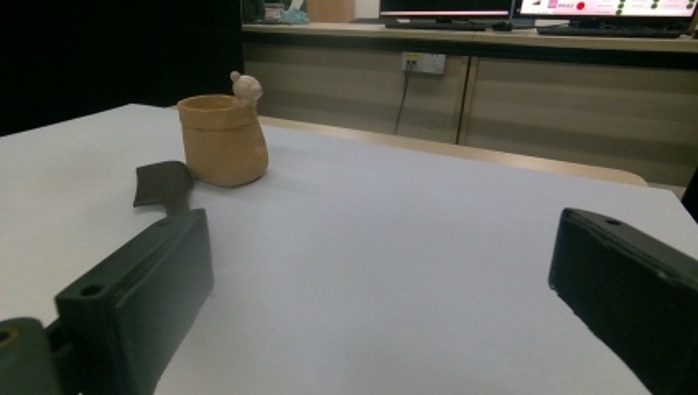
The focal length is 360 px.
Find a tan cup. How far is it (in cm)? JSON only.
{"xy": [226, 153], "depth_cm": 34.2}
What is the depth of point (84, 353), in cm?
5.6
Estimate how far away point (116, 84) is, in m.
0.948
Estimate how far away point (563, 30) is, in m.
1.346
